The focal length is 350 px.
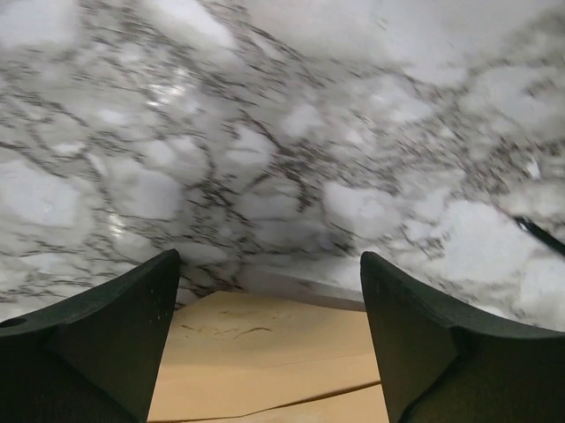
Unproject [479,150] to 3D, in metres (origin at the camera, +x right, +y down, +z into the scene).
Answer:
(0.088, -0.030, 0.155)

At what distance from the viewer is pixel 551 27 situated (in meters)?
0.142

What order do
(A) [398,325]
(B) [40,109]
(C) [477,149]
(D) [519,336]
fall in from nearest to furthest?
(D) [519,336]
(A) [398,325]
(B) [40,109]
(C) [477,149]

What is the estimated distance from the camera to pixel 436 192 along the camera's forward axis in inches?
6.25

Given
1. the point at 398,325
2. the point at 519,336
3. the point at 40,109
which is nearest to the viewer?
the point at 519,336

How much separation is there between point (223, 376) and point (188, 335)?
0.099ft

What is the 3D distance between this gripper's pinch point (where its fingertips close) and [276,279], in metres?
0.018

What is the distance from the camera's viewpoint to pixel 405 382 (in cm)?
9.6

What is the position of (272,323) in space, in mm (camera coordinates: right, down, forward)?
(-6, 52, 168)

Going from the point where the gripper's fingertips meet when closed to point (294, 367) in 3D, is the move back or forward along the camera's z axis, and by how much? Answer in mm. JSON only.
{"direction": "forward", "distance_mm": 28}

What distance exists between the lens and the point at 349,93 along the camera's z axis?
0.141m

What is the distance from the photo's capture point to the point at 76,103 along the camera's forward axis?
5.12 inches

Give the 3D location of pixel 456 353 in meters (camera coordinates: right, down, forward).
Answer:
(0.034, 0.027, 0.068)

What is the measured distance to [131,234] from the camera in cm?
14.8

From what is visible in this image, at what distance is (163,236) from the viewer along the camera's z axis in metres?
0.150

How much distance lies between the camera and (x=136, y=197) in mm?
143

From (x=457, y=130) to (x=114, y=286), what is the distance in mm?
147

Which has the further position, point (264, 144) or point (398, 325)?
point (264, 144)

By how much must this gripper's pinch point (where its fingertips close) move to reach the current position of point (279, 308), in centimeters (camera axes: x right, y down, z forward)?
(0.4, 2.6, 1.7)

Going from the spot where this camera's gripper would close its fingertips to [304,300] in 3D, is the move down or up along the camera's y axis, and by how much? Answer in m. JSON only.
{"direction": "down", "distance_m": 0.022}

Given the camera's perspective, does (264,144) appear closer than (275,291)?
Yes

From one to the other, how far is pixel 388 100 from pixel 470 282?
10.3cm

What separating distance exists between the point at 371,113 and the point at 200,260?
98 mm

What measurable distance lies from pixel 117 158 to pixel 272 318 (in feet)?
0.325

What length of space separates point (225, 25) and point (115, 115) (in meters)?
0.055

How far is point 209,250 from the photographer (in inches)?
6.07
